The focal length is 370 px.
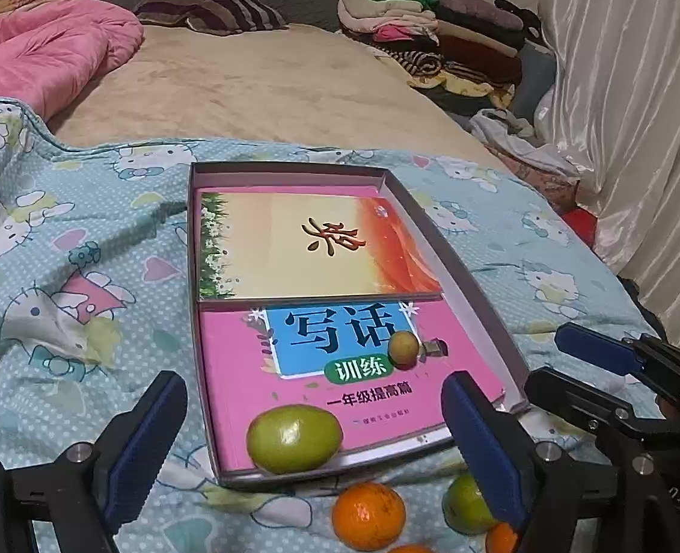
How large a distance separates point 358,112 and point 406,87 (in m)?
0.369

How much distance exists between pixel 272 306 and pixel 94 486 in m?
0.215

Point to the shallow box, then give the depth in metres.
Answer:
[438,247], 0.352 metres

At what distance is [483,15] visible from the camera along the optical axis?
4.520 feet

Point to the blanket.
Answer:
[19, 275]

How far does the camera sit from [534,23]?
1.441 m

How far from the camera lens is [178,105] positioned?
1.684 ft

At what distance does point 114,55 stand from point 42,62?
0.319 meters

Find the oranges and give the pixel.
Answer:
(369, 515)

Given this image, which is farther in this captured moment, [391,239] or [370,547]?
[391,239]

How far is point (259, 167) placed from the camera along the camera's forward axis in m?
0.370

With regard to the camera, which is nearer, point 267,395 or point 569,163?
point 267,395

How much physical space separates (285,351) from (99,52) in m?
0.771

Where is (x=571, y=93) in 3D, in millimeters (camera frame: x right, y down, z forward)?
(1140, -877, 1374)

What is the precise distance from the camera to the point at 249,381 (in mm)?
225

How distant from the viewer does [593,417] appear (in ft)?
0.391

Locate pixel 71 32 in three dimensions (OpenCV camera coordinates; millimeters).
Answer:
(-624, -585, 554)

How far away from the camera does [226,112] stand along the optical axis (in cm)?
52.2

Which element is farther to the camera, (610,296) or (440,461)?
(610,296)

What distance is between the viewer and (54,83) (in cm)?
37.2
